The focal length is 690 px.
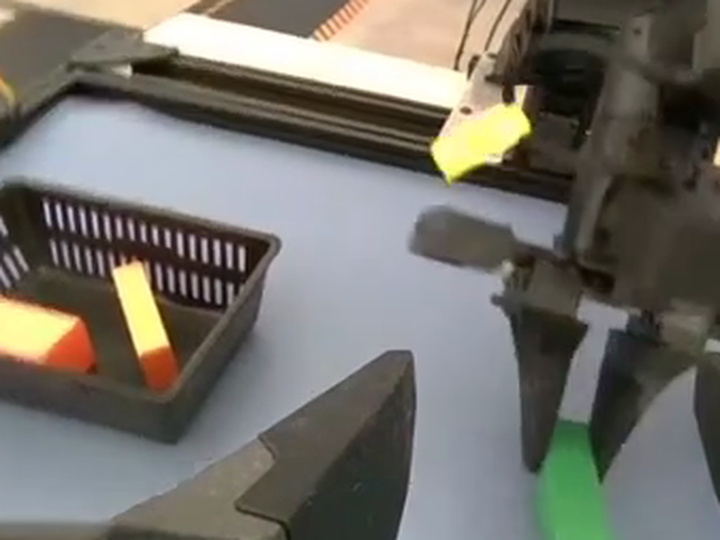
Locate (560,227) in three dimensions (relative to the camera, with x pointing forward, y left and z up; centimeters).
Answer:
(47.1, -14.1, 3.0)

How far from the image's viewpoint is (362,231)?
0.462 m

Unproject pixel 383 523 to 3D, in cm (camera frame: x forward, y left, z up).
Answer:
(8.9, -0.3, -3.3)

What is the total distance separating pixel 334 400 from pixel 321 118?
1.559ft

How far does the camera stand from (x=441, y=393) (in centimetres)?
36.1

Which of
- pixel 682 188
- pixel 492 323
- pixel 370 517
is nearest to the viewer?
pixel 370 517

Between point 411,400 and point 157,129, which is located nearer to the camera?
point 411,400

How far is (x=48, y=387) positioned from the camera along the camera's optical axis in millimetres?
333

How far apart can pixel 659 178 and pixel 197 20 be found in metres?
0.573

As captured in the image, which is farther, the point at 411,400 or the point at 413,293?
the point at 413,293

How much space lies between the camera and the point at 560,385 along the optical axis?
28.7 centimetres

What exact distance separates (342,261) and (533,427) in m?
0.184

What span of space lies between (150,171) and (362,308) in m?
0.196

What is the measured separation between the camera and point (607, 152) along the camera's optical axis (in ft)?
0.833

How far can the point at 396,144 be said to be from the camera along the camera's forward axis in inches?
20.27

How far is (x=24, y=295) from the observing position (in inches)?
16.23

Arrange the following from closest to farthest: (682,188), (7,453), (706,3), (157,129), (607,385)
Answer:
(706,3) < (682,188) < (607,385) < (7,453) < (157,129)

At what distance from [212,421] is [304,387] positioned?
46 millimetres

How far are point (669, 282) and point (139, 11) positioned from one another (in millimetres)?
3008

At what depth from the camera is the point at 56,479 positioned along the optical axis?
32.9 centimetres

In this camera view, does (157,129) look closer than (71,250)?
No

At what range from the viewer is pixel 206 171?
50.8cm

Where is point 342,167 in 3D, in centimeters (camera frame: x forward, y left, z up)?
(51.9, 1.0, 7.5)
